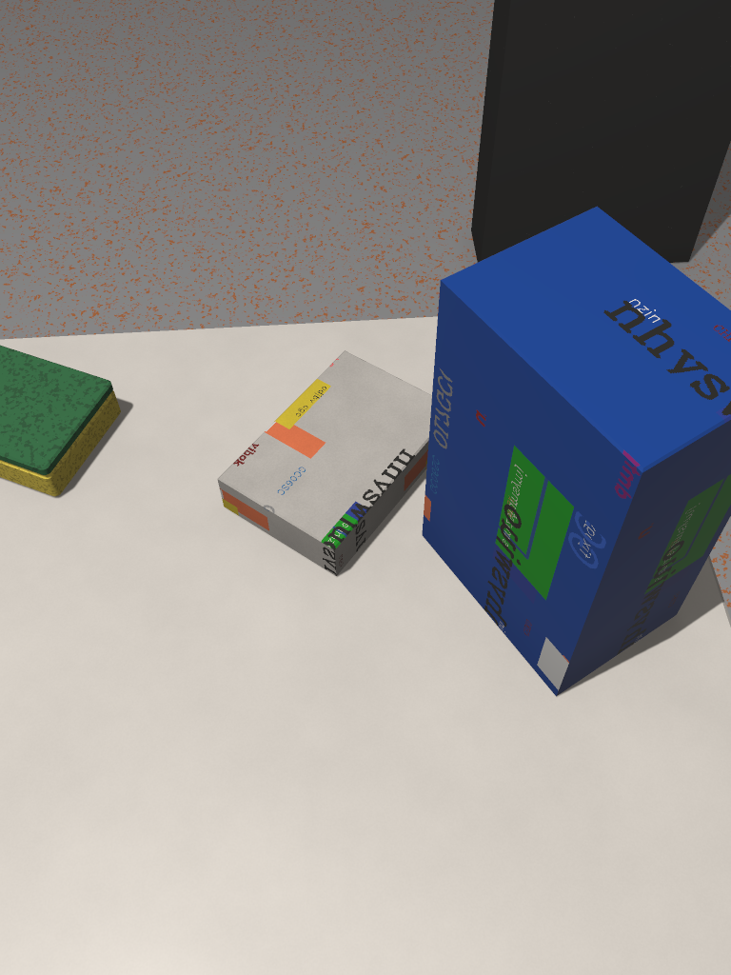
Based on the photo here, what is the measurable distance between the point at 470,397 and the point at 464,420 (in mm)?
14

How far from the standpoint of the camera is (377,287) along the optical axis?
1651 mm

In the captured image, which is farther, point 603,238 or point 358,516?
point 358,516

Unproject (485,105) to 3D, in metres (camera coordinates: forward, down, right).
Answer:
(1.508, -0.618, 0.195)

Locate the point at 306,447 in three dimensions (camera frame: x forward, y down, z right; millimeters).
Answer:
(434, -19, -28)

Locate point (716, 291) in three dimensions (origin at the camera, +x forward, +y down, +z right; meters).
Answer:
(1.635, -0.343, 0.615)

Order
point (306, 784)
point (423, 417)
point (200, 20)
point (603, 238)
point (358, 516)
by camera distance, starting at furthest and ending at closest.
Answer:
point (200, 20), point (423, 417), point (358, 516), point (306, 784), point (603, 238)

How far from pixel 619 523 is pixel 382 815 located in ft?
0.51

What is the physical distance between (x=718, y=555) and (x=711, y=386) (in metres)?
1.12

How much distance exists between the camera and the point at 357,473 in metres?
0.42

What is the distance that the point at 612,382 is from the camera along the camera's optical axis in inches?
10.99

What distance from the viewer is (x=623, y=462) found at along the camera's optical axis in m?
0.27

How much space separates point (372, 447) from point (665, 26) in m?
1.17

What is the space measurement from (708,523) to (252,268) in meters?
1.45

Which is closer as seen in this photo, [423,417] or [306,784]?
[306,784]

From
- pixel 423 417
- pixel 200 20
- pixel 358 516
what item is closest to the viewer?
pixel 358 516

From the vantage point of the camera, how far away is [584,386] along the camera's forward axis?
27.8cm

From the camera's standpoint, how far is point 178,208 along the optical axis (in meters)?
1.79

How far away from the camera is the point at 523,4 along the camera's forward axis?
50.42 inches

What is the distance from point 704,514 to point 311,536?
0.16m

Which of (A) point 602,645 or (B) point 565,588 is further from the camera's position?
(A) point 602,645

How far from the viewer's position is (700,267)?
5.490 ft

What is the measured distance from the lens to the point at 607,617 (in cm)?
34.5
